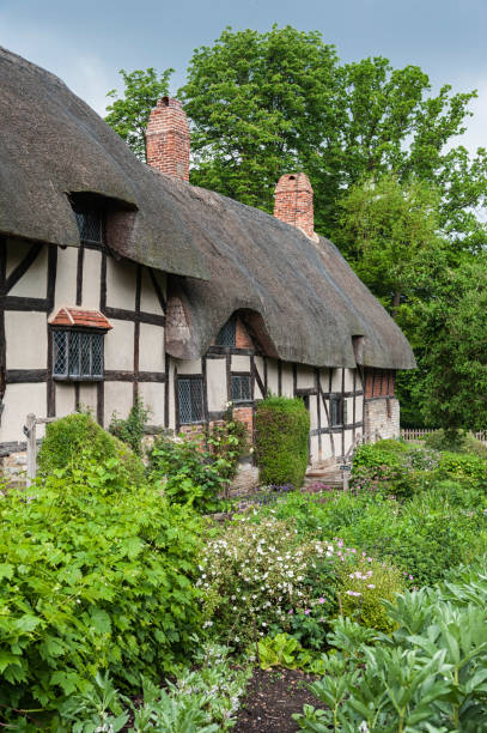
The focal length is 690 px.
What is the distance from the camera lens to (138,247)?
30.9ft

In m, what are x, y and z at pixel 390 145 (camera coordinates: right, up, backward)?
(5.96, 8.94, -28.12)

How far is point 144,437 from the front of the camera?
1022 cm

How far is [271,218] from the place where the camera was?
60.4 feet

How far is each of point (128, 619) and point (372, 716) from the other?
61.7 inches

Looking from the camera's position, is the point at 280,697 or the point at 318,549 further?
the point at 318,549

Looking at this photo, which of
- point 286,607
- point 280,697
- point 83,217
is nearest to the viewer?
point 280,697

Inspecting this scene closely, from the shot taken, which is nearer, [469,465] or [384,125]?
[469,465]

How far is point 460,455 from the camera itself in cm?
1600

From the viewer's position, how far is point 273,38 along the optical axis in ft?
86.4

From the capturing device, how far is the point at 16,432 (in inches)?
322

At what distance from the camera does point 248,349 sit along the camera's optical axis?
44.1ft

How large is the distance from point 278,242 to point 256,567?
504 inches

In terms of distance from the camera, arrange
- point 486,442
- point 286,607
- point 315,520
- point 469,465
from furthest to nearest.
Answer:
point 486,442
point 469,465
point 315,520
point 286,607

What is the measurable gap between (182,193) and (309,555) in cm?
975

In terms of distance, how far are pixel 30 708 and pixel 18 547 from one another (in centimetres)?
73

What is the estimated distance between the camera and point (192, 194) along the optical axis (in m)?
14.4

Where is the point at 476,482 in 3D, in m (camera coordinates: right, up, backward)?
(4.18, -2.07, -12.44)

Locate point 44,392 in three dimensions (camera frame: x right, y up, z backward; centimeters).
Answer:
(-245, -32, -858)

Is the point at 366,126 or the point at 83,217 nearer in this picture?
the point at 83,217

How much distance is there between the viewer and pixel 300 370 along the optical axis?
15688 mm

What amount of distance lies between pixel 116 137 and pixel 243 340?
14.3 ft

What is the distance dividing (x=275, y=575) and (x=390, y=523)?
2.54m
